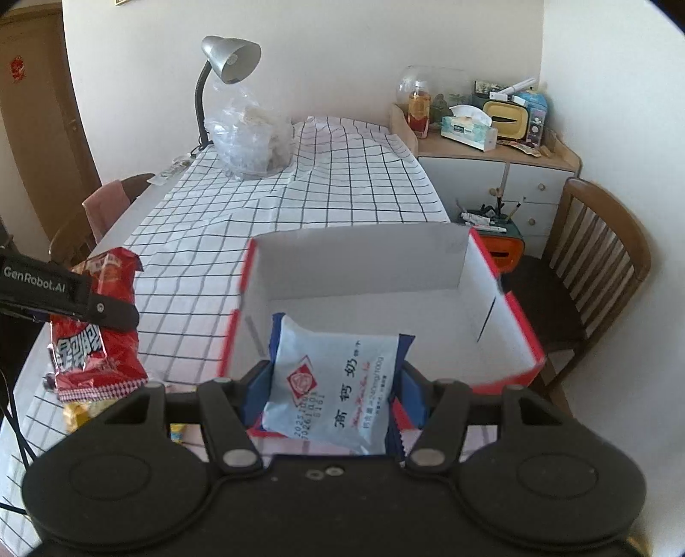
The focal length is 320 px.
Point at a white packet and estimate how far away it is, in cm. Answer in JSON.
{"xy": [332, 384], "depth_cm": 13.2}
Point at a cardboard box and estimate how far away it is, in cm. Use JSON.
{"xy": [427, 281], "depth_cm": 43.8}
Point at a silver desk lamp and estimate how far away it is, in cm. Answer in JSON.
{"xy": [234, 58], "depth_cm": 63.5}
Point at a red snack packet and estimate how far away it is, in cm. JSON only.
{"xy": [96, 362], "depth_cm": 15.6}
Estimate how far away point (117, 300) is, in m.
0.163
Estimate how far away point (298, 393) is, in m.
0.132
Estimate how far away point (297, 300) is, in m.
0.449
